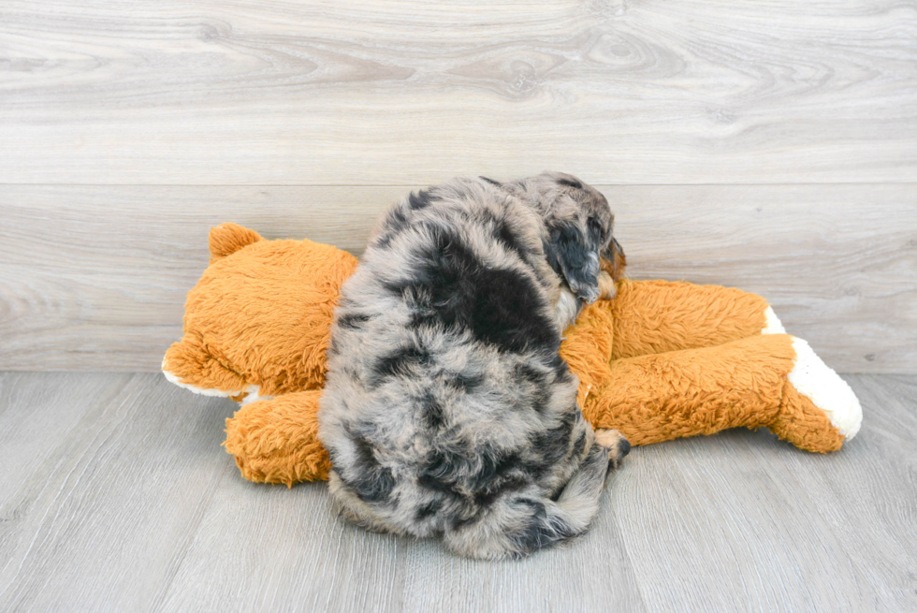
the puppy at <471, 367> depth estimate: 57.4 centimeters
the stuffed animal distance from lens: 70.9 centimeters
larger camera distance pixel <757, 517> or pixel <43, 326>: pixel <43, 326>
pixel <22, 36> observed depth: 73.9 centimeters
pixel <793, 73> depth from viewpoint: 75.0 centimeters
